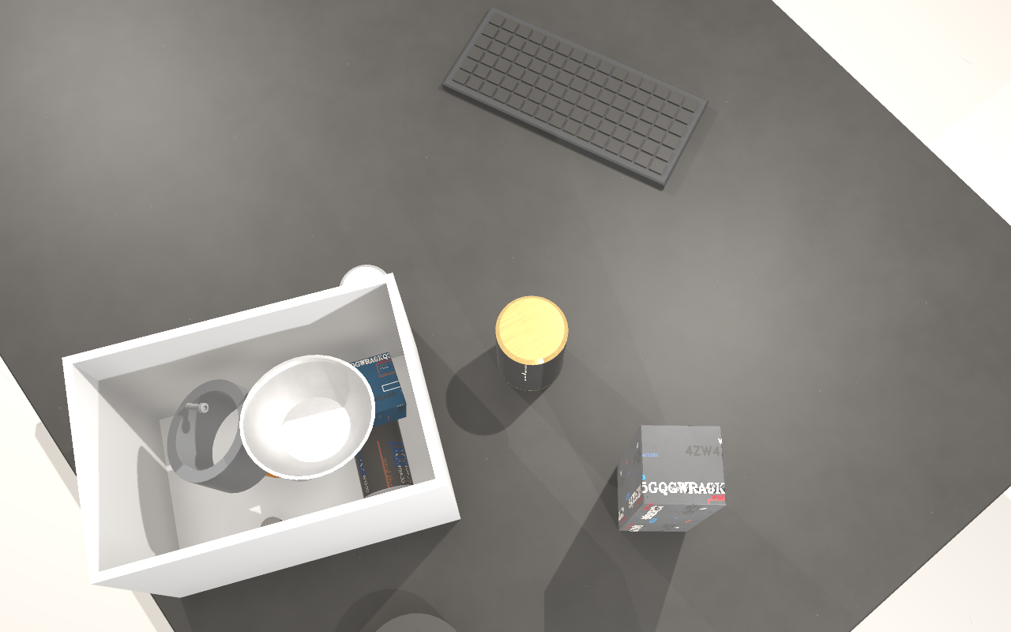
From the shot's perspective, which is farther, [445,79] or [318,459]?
[445,79]

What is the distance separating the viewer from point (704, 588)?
0.976 meters

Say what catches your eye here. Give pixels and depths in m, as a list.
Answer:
- bolt (199,408): 0.879 m

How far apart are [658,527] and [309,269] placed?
488 millimetres

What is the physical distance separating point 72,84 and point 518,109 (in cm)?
56.1

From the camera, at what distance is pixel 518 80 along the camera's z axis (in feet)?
3.816

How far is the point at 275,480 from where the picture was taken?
1.013 metres

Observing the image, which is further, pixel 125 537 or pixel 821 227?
pixel 821 227

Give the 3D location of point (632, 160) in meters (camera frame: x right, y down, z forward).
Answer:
(0.151, -0.185, 1.123)

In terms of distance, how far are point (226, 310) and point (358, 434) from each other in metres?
0.313

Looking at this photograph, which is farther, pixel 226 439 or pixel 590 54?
pixel 590 54

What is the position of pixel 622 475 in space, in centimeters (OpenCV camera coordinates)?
(12.0, 16.3, 96.3)

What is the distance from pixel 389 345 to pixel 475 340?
4.08 inches

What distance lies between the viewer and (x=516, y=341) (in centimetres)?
95.1

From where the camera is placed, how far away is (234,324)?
84.8cm

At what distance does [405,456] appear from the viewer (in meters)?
0.988

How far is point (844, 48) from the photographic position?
1.934m

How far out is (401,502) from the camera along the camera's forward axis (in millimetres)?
808
